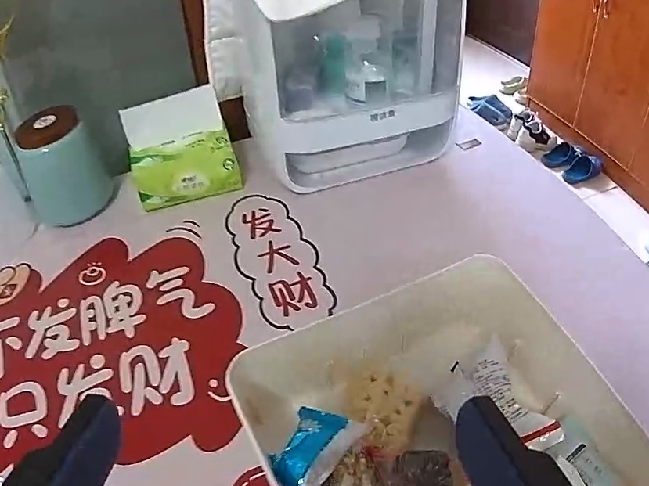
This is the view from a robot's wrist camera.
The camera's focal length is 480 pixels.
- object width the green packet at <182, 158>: 0.13 m
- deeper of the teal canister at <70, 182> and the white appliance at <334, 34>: the teal canister
